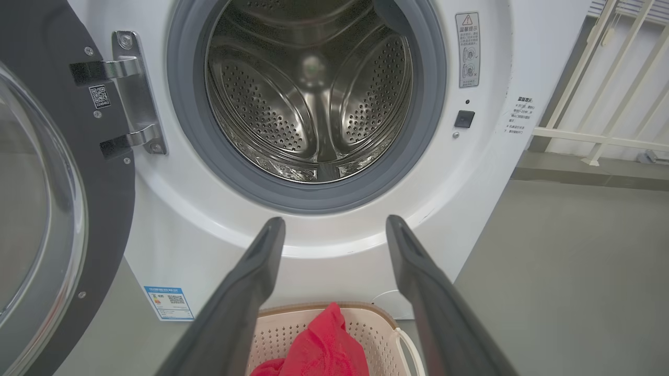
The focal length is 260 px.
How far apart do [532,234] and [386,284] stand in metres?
0.73

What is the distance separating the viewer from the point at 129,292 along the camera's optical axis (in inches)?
22.27

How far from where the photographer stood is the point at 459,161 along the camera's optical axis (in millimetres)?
365

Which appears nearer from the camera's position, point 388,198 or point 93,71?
point 93,71

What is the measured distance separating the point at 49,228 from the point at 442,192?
0.44 meters

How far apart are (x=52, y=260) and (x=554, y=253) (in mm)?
1138

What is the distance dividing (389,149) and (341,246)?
17.9 cm

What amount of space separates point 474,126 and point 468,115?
0.78 inches

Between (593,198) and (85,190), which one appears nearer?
(85,190)

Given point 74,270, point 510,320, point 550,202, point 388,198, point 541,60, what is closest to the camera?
point 74,270

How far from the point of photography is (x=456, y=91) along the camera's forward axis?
1.038 feet

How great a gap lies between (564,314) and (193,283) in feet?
2.79

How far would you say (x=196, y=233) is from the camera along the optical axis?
0.38 metres

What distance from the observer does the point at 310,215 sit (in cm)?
40.7

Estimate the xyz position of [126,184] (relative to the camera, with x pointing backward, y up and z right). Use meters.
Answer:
(-0.279, -0.003, -0.232)

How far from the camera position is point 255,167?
400 millimetres

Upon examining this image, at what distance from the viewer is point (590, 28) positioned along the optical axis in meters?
1.02

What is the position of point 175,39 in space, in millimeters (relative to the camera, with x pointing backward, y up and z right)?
(-267, 152, -170)

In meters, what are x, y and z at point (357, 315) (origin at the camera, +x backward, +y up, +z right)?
(-0.439, -0.232, 0.041)

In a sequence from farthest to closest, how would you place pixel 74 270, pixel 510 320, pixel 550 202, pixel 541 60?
1. pixel 550 202
2. pixel 510 320
3. pixel 541 60
4. pixel 74 270

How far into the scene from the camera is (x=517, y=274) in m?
0.72

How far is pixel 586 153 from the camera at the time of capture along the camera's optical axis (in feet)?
4.38

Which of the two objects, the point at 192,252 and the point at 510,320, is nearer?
the point at 192,252
